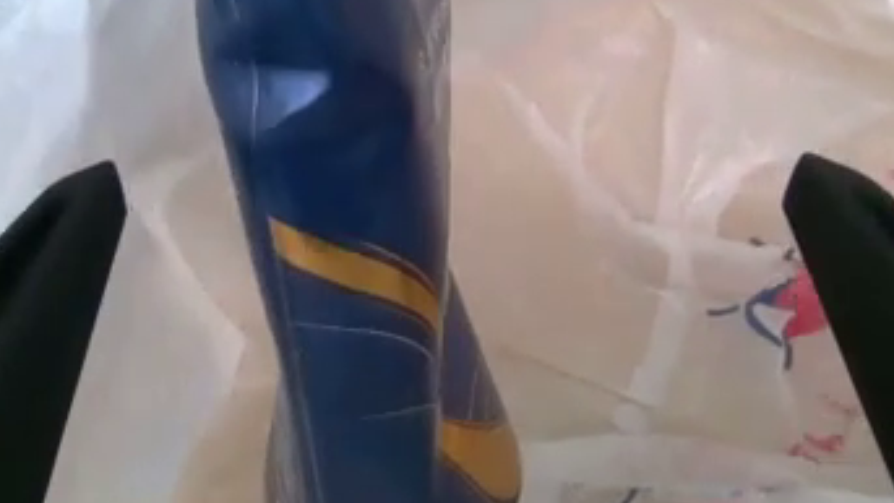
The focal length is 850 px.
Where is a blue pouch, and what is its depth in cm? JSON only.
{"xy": [392, 470], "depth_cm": 12.0}
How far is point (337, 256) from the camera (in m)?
0.103
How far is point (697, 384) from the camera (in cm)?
23.0
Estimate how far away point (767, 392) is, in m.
0.224
